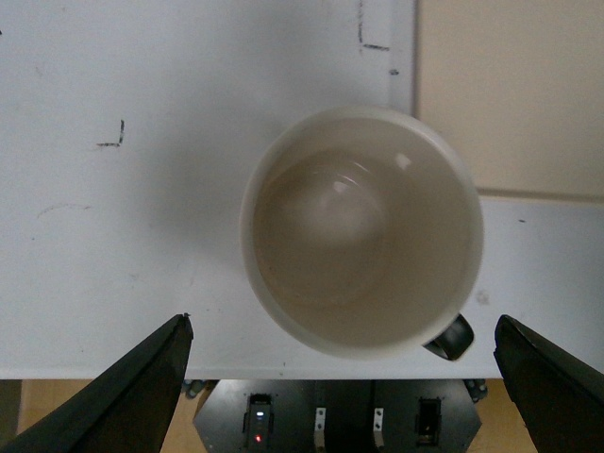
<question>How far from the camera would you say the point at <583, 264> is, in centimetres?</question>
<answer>About 24 cm.</answer>
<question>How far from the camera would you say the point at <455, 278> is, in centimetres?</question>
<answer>About 15 cm.</answer>
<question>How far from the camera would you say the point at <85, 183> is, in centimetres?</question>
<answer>About 20 cm.</answer>
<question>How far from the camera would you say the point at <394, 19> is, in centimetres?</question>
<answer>About 23 cm.</answer>
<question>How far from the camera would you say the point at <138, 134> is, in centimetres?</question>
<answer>About 21 cm.</answer>
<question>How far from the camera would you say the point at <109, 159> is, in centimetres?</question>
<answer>About 21 cm.</answer>
